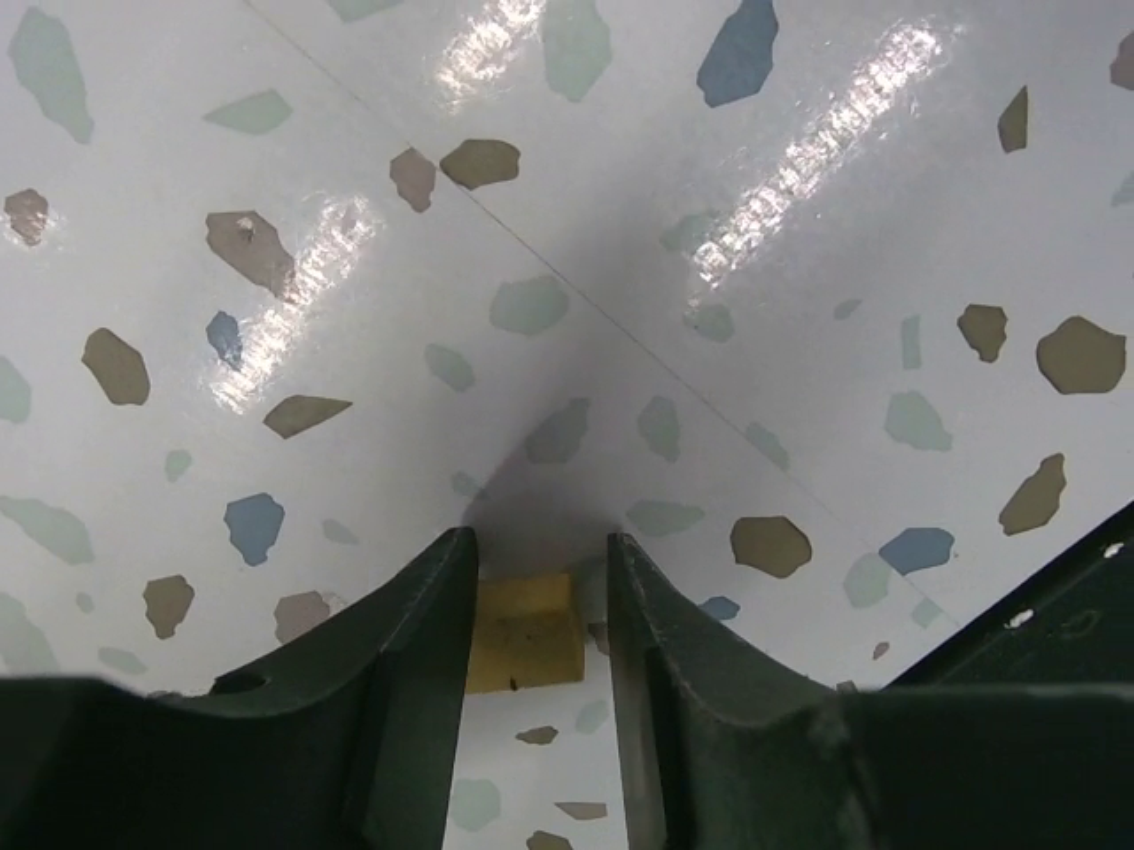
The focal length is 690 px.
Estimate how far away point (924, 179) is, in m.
0.12
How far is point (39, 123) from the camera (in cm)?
12.1
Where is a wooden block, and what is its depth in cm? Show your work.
Location: (528, 629)
Opposite edges: (516, 580), (527, 685)
Span in the image = sqrt((527 - 516)^2 + (685 - 580)^2) = 106 px
Physical span: about 2.2 cm
Distance from the camera = focal length * physical span / span in the image = 690 * 2.2 / 106 = 14.3 cm
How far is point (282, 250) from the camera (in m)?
0.13
